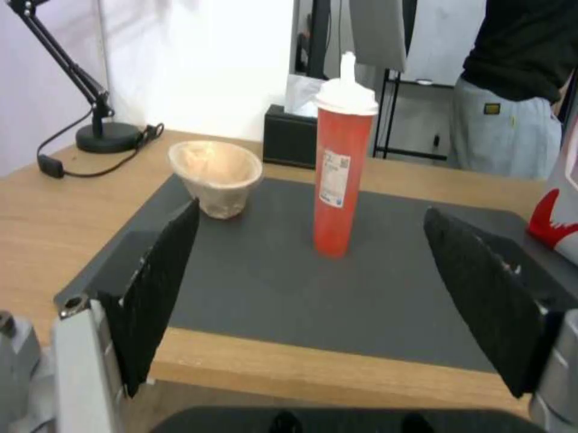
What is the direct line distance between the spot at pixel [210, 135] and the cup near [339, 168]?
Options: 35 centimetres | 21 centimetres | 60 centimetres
60 centimetres
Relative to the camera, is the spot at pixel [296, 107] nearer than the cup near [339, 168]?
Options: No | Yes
No
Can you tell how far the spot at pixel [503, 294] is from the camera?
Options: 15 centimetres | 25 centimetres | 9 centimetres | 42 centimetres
9 centimetres
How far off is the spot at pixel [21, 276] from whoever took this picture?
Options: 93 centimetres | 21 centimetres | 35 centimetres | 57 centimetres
35 centimetres
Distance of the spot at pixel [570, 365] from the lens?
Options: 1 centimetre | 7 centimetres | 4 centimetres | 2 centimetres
7 centimetres
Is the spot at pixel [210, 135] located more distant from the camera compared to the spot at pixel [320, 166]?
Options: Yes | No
Yes
